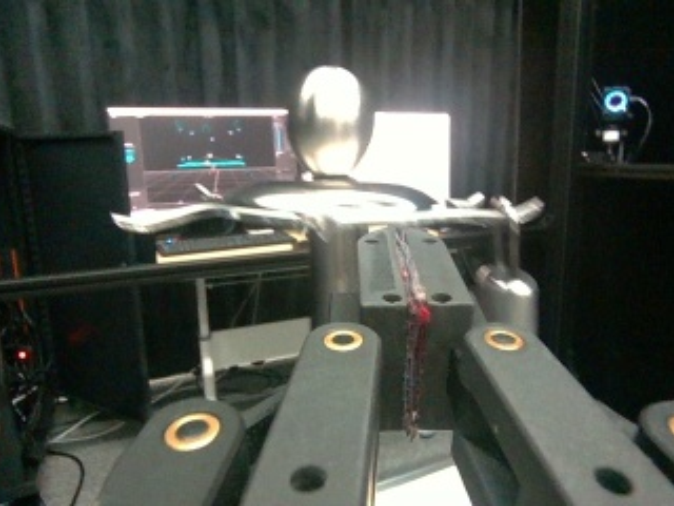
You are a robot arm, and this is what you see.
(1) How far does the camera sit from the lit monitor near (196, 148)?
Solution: 151.8 centimetres from the camera.
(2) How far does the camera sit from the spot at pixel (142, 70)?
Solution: 180.2 centimetres from the camera.
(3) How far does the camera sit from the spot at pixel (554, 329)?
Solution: 150.5 centimetres from the camera.
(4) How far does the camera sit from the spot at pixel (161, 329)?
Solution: 180.9 centimetres from the camera.
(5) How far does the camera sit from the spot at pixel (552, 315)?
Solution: 150.1 centimetres from the camera.
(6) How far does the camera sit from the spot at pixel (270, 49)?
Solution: 195.4 centimetres from the camera.
